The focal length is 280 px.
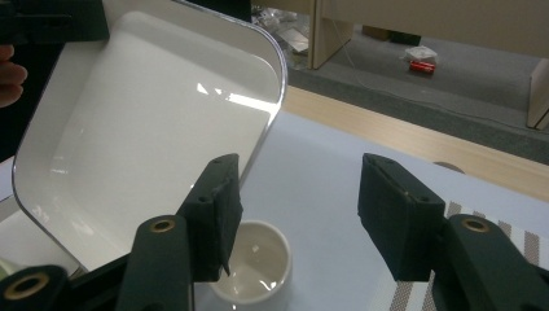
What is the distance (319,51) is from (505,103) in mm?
1074

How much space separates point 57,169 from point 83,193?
2.8 centimetres

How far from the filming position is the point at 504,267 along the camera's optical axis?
53 millimetres

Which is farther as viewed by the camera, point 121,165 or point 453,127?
point 453,127

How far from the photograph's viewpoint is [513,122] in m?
1.398

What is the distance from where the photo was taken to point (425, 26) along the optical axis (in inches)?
52.62

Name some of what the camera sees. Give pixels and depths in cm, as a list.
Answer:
- small white cup (255, 263): 26.0 cm

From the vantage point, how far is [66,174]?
0.196 m

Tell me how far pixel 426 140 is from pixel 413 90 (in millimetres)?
1422

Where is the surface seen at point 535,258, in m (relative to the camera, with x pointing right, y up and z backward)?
(0.240, -0.094, -0.258)

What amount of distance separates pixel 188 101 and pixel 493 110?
1.783 metres

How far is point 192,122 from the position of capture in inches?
6.80

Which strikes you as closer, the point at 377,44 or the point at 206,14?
the point at 206,14

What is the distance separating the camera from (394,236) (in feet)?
0.254

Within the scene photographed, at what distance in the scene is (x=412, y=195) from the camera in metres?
0.073

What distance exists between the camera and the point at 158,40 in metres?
0.184

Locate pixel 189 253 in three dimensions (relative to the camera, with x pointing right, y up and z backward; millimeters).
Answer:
(-18, -21, -60)

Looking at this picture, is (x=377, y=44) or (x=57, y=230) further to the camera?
(x=377, y=44)
